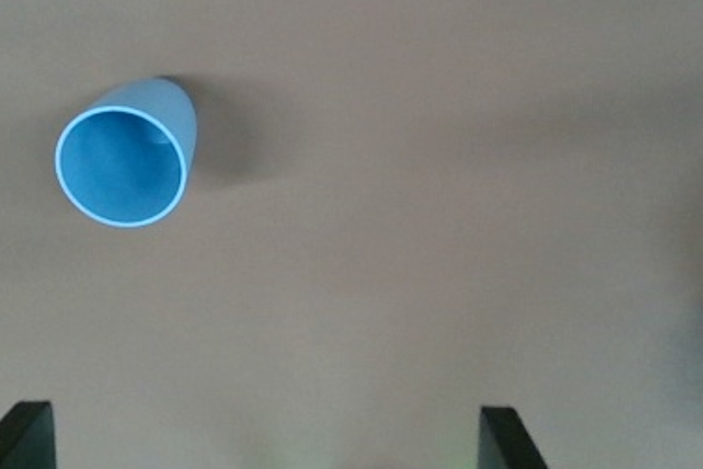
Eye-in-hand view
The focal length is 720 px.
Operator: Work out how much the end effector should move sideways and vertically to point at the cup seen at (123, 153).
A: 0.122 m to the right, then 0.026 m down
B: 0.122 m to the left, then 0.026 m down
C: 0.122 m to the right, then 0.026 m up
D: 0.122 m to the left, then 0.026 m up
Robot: D
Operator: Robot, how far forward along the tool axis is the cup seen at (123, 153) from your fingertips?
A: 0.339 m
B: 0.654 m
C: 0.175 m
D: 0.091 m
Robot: A
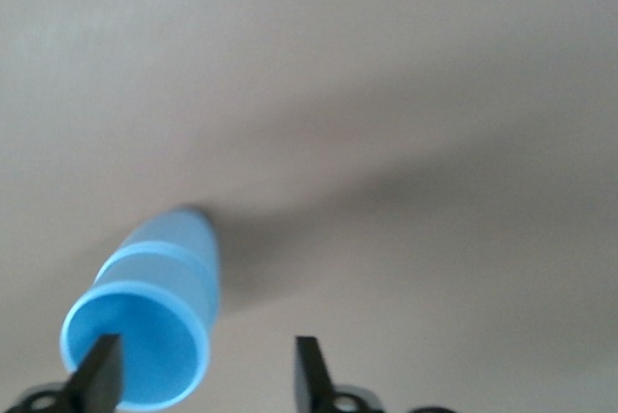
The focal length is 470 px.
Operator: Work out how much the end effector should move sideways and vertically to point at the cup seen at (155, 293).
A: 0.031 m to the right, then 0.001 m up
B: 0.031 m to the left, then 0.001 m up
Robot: B
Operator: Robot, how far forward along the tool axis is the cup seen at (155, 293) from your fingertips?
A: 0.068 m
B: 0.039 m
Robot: A
